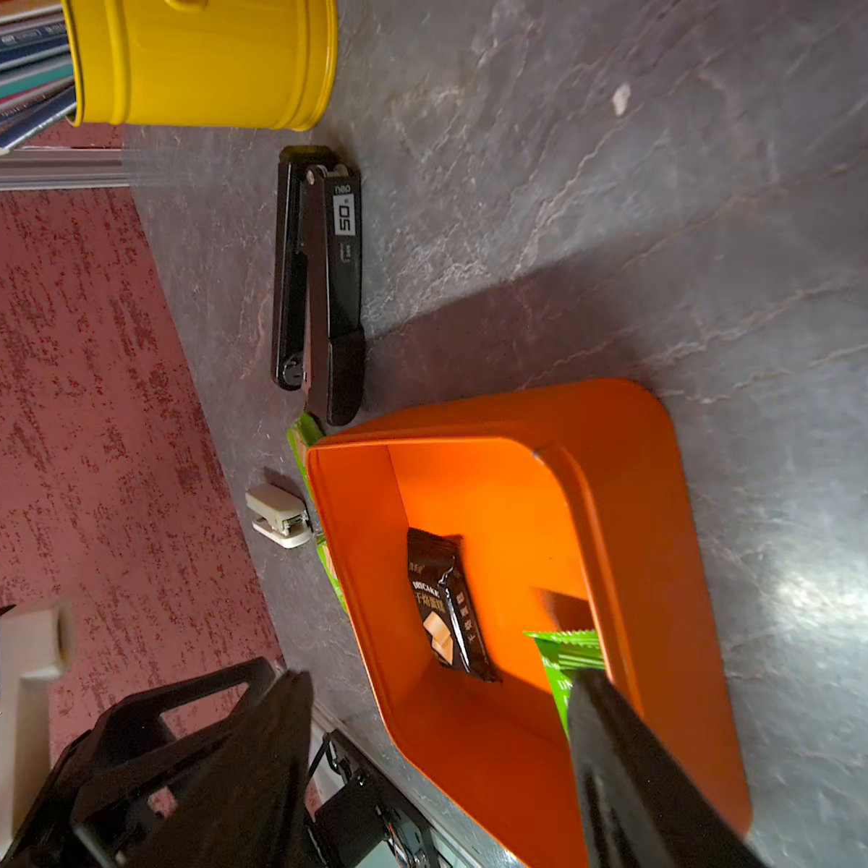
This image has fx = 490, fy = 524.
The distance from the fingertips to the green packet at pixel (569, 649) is 14 cm.
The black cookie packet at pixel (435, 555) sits 20 cm from the gripper's fingertips.
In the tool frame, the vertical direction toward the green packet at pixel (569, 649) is down.
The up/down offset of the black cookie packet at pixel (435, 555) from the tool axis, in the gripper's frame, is 11 cm down.
